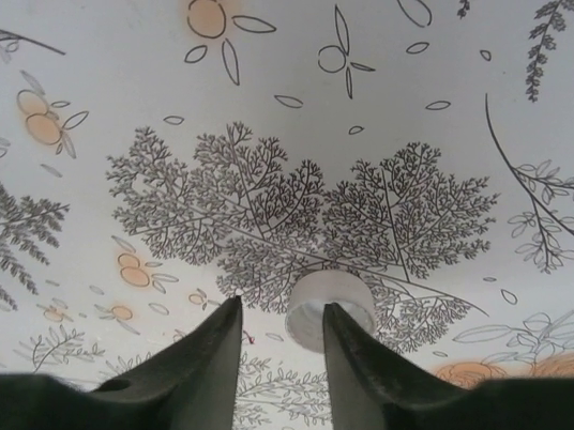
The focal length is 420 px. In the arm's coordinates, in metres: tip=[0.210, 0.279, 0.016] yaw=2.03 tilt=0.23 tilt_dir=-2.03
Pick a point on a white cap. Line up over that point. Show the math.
White cap: at (330, 286)
Going straight down, the gripper lands at: (284, 295)
Gap right in the picture ≈ 0.016 m
Gap up in the picture ≈ 0.010 m
Picture right, in the arm's axes = (cos(yaw), sin(yaw)) = (cos(2.03), sin(2.03)) = (-0.443, 0.896)
Picture up, in the arm's axes = (-sin(yaw), cos(yaw)) = (-0.896, -0.443)
Move = gap right · picture right + gap up · picture up = 0.016 · (-0.443, 0.896) + 0.010 · (-0.896, -0.443) = (-0.016, 0.010) m
Goal = tip + move = (0.210, 0.279) + (-0.016, 0.010) = (0.194, 0.289) m
Distance to move = √((-0.016)² + 0.010²) = 0.019 m
Lined up before moving (within 0.02 m)? 0.019 < 0.02, so yes
